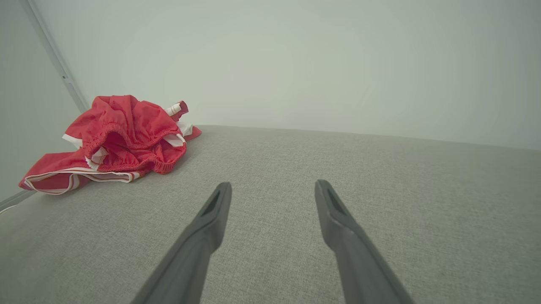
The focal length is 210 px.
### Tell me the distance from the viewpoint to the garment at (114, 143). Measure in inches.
13.2 in

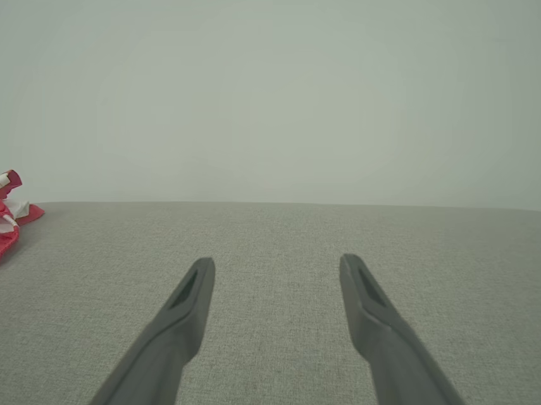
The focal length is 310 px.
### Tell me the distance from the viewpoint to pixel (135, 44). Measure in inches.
25.0 in

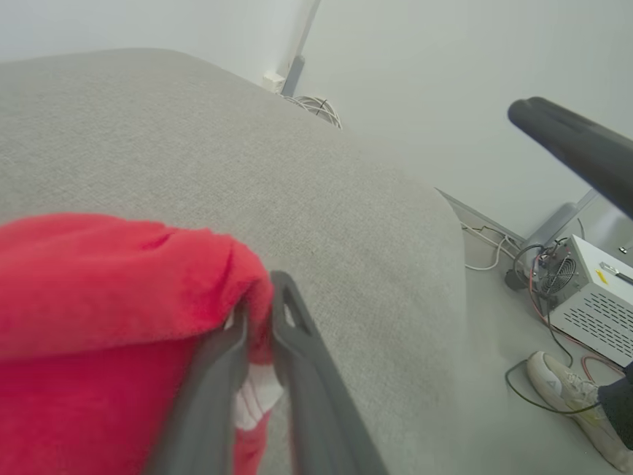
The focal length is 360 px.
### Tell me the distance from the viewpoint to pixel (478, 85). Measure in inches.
46.8 in

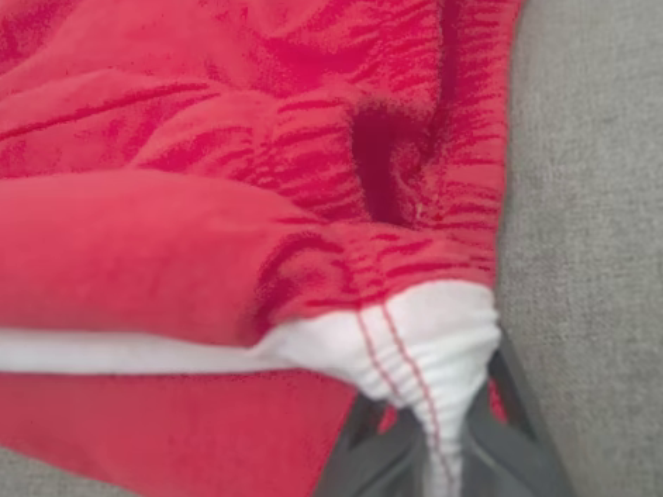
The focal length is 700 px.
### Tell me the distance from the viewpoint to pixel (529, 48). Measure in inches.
6.4 in

